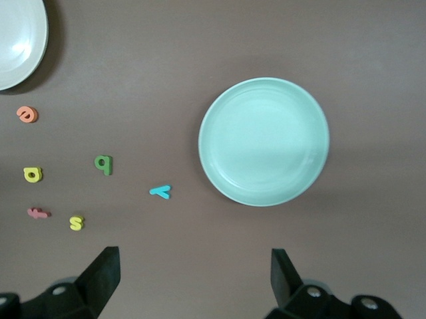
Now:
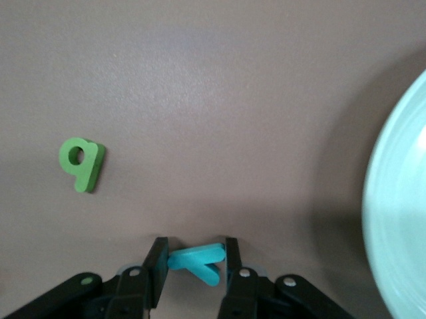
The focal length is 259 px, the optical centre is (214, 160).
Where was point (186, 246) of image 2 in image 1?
[152, 184]
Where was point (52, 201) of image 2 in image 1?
[97, 181]
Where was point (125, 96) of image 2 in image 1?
[113, 135]
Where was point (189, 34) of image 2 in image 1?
[130, 106]
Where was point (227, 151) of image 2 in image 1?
[157, 147]
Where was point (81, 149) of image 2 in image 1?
[102, 159]
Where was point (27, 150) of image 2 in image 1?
[80, 164]
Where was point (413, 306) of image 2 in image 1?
[230, 183]
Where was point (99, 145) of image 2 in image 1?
[109, 156]
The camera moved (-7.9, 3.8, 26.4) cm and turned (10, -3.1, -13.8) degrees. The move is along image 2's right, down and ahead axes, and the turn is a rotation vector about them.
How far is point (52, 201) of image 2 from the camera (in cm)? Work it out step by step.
Same point in image 1: (97, 181)
Lens distortion: small
Corrected for the turn = (97, 181) rotated by (-10, 3.1, 13.8) degrees = (104, 199)
Shift in x = 104 - 52 = 52 px
Pixels from centre = 104 - 214 = -110 px
Depth = (focal length * move right - pixels from centre * move ahead) / shift = (259 * (-7.9) - (-110) * 26.4) / 52 = (-2046.1 - (-2904)) / 52 = 857.9 / 52 = 16.5 cm
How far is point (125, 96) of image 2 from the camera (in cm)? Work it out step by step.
Same point in image 1: (113, 135)
Lens distortion: small
Corrected for the turn = (113, 135) rotated by (-10, 3.1, 13.8) degrees = (133, 159)
Shift in y = 159 - 96 = 63 px
Pixels from centre = 159 - 160 = -1 px
Depth = (focal length * move down - pixels from centre * move ahead) / shift = (259 * 3.8 - (-1) * 26.4) / 63 = (984.2 - (-26.4)) / 63 = 1010.6 / 63 = 16.0 cm
